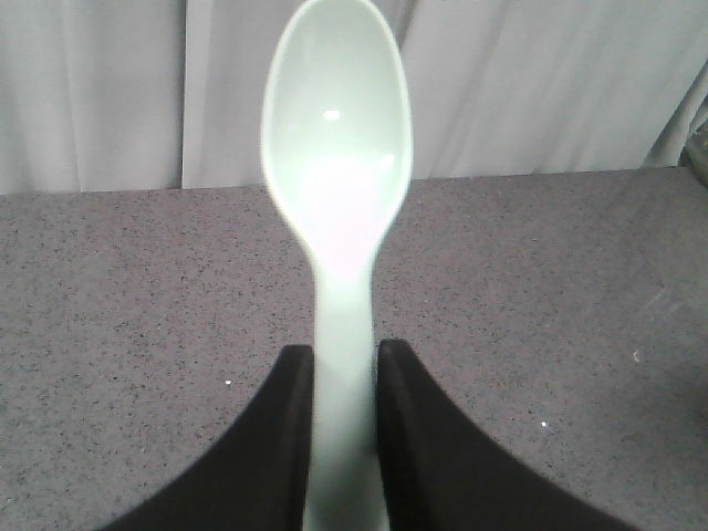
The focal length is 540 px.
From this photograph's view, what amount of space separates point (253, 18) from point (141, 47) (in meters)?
0.11

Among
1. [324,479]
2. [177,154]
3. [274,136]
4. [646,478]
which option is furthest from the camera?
[177,154]

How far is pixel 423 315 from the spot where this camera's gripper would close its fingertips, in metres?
0.46

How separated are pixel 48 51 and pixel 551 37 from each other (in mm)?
537

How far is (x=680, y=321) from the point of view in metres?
0.64

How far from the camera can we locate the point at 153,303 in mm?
506

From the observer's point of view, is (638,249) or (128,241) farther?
(638,249)

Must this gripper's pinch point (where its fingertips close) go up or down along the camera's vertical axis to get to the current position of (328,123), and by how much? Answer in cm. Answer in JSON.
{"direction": "up", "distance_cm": 6.3}

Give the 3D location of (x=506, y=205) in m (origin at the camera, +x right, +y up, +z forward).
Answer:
(0.215, 0.050, 0.734)

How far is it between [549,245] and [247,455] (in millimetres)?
675

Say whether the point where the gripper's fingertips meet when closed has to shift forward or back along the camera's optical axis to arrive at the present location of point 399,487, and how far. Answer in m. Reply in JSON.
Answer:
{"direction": "back", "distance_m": 0.030}

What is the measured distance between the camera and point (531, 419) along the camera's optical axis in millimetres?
504

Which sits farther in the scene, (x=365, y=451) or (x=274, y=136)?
(x=274, y=136)

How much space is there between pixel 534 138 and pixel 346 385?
0.72 meters

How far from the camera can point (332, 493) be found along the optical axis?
0.350ft

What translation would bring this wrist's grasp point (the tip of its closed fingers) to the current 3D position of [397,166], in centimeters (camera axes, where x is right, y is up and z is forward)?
(1.4, 5.0, 2.5)

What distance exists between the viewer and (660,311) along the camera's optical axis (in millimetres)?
650

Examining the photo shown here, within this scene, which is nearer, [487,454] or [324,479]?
[487,454]

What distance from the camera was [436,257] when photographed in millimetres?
633

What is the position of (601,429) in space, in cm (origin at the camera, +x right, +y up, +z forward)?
(23.8, -17.5, 51.3)

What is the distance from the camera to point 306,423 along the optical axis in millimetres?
95

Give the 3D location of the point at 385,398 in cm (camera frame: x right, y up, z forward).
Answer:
(0.7, -2.9, 10.1)

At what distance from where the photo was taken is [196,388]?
1.493 ft

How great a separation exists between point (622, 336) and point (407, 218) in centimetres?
27.3

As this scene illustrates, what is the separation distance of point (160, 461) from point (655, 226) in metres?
0.70

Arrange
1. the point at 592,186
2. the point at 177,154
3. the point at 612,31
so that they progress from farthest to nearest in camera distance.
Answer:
the point at 592,186, the point at 612,31, the point at 177,154

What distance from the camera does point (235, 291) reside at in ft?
1.76
